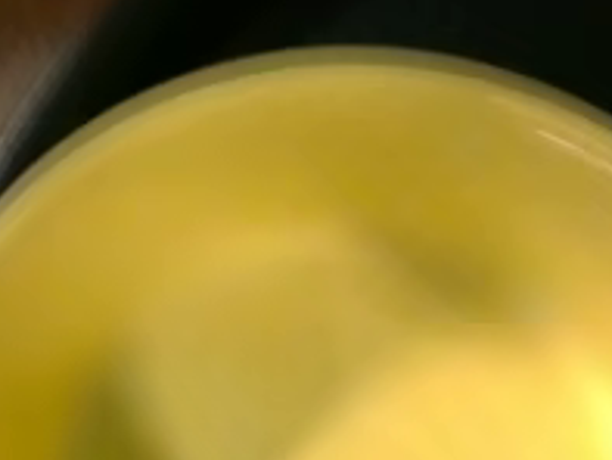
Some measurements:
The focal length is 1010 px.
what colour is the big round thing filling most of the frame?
Yellow

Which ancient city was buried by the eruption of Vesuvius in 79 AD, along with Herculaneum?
Pompeii

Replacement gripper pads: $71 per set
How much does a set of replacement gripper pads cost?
A set of replacement gripper pads costs $71.

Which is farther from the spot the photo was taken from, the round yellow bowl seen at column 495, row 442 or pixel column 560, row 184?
the round yellow bowl seen at column 495, row 442

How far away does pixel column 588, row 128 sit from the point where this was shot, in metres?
around 0.129 metres

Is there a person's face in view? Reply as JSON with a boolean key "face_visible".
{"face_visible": false}

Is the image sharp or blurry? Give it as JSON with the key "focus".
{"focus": "blurry"}

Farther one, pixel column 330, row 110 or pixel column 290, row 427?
pixel column 290, row 427

